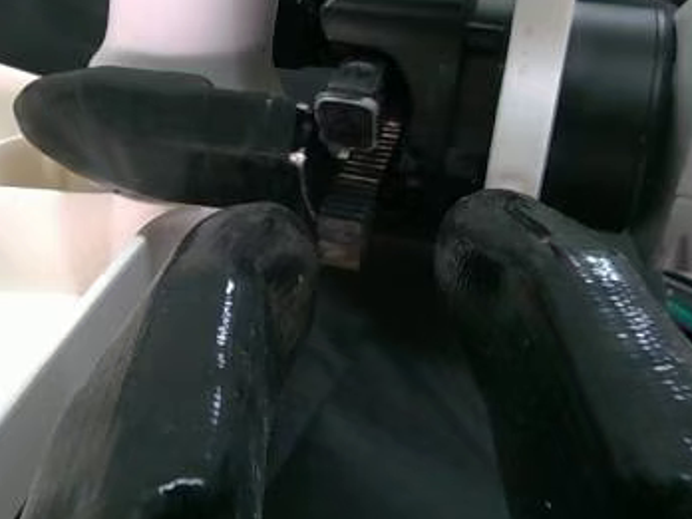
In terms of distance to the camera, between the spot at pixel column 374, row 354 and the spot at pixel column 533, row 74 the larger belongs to the spot at pixel column 374, row 354.
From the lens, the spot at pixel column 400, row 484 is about 178 millimetres away.
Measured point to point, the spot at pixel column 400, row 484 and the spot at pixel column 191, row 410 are 124 millimetres apart.
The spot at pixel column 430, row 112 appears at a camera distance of 144 millimetres.
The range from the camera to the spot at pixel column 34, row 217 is 162 millimetres.
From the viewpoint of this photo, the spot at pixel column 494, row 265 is 82 millimetres away.
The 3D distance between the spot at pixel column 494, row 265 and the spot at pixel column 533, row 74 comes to 57 millimetres.
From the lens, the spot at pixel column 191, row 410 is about 62 millimetres away.
